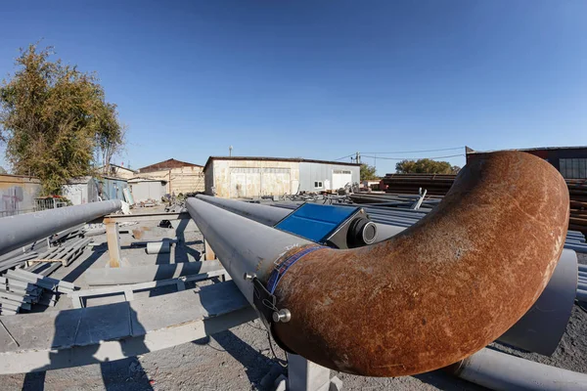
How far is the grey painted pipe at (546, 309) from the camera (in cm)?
84.1
